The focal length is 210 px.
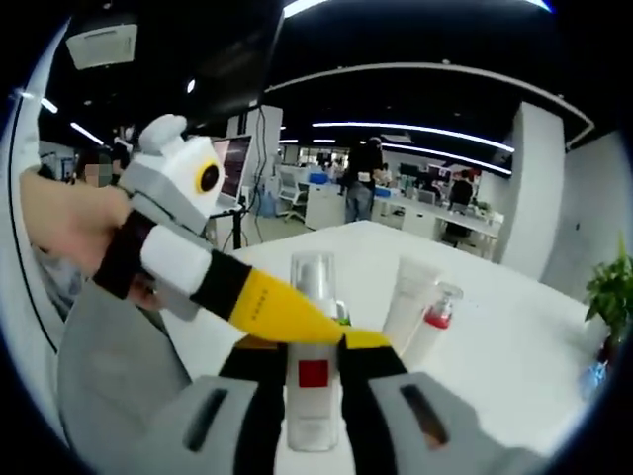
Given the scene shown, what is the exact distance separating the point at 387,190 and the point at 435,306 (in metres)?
2.871

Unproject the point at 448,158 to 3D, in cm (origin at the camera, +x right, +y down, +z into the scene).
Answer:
(367.7, -212.9, 455.5)

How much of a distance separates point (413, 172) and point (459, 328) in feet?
17.837

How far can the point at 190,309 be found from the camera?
0.092m

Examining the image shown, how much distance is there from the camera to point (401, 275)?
0.251m

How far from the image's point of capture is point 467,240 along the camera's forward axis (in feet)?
8.234

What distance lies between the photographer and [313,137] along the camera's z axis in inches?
209.87

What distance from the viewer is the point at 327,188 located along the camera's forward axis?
9.713 ft

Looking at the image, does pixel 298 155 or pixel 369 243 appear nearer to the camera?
pixel 369 243

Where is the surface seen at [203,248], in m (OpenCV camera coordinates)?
(-0.050, 0.006, 0.083)

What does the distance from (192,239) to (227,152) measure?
0.707 meters

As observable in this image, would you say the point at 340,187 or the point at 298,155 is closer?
the point at 340,187

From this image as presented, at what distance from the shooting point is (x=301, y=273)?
0.399ft

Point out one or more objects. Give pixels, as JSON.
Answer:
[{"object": "clear bottle", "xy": [314, 361]}]

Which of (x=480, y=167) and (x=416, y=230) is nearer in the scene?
(x=416, y=230)

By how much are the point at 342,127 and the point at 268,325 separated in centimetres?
577.6

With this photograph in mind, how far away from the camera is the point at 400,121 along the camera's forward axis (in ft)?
13.092

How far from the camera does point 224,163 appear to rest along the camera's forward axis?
2.231 ft
